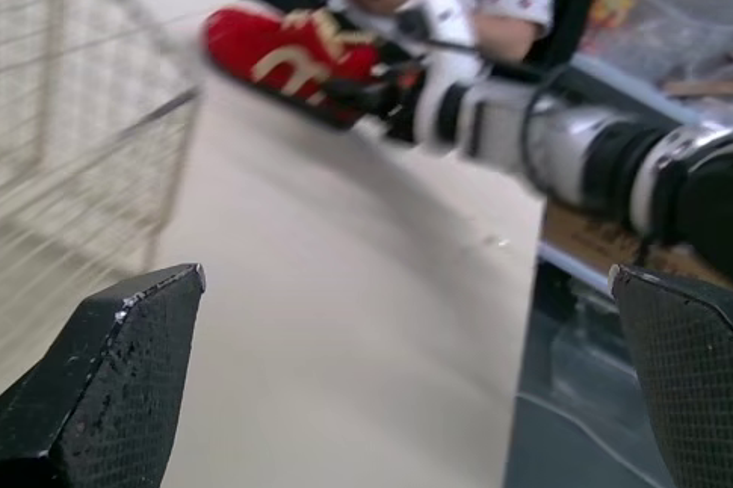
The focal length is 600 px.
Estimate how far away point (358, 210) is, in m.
0.423
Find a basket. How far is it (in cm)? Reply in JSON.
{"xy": [32, 105], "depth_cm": 26.8}
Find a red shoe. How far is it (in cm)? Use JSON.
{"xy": [287, 55], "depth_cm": 47.6}
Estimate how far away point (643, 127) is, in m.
0.337
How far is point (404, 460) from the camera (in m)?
0.271
